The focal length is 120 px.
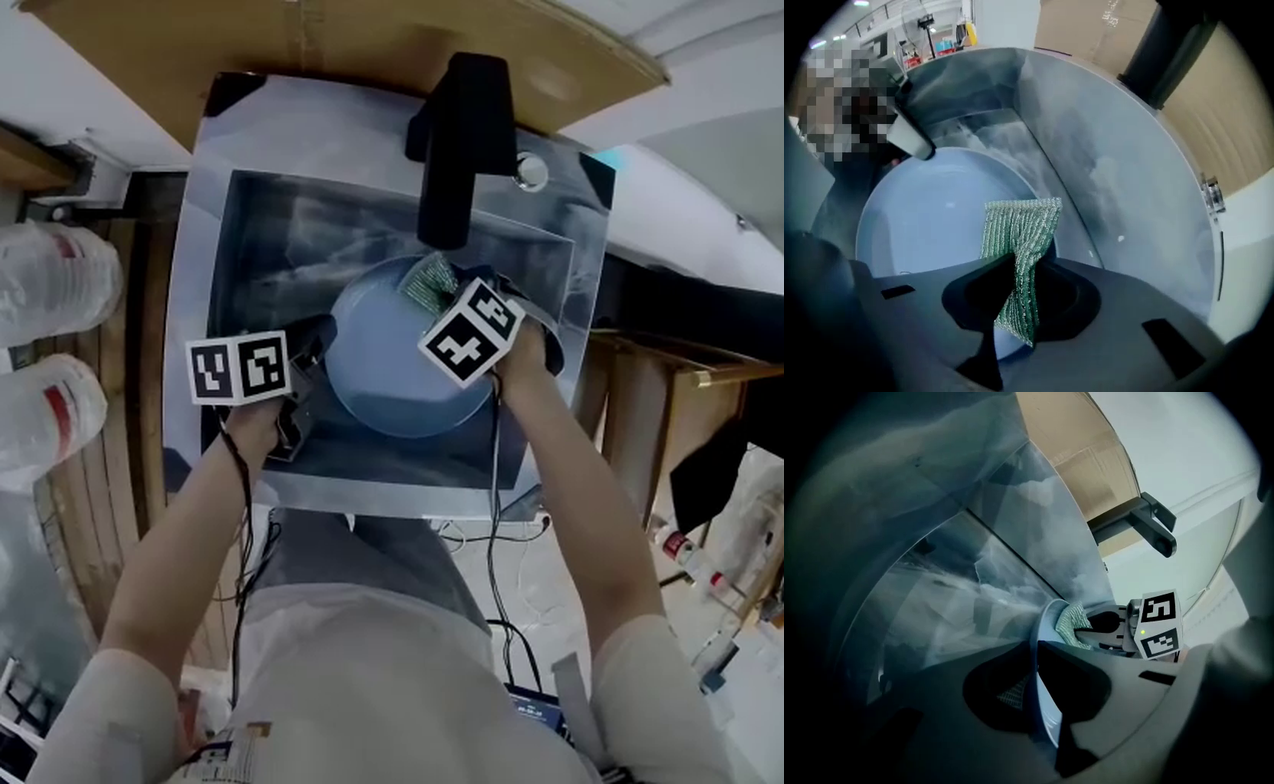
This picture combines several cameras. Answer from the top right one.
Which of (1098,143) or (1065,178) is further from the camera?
(1065,178)

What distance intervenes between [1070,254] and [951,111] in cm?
32.6

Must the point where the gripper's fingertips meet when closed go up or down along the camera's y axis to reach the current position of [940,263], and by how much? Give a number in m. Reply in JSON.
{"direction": "down", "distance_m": 0.032}

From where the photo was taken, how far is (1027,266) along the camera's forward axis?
87 millimetres

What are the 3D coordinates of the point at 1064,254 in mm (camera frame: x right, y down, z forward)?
(45, 72, 131)

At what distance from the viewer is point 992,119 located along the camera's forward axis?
0.205 meters

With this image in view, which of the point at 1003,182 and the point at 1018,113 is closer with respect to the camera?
the point at 1003,182

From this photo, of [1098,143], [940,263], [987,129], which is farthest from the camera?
[987,129]

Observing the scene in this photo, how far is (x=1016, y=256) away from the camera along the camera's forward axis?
0.313 feet

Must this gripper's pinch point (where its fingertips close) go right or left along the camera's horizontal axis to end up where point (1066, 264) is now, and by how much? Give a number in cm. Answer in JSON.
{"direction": "right", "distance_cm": 3.6}

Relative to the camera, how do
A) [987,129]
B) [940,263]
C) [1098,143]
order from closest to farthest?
1. [1098,143]
2. [940,263]
3. [987,129]

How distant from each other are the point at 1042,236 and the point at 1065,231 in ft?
0.188

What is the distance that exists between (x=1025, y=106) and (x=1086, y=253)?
253 millimetres

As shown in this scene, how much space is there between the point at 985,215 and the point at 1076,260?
0.126 metres

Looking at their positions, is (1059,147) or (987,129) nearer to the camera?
(1059,147)

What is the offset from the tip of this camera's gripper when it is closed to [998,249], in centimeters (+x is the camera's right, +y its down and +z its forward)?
(-2.4, 0.2, 0.5)

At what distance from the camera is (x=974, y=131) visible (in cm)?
18.5

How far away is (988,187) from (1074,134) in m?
0.114

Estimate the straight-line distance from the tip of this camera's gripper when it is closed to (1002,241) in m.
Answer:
0.022

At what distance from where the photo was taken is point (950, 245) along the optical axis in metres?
0.121

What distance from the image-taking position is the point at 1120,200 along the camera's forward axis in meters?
0.084

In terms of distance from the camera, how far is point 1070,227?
14.4cm

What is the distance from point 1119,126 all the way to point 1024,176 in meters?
0.125

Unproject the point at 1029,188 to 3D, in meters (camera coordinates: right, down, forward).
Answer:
(0.001, -0.008, 0.125)

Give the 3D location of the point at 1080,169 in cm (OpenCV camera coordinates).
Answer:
(5.7, -3.0, 12.1)

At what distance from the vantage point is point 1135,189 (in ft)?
0.225

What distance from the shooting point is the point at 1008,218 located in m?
0.117
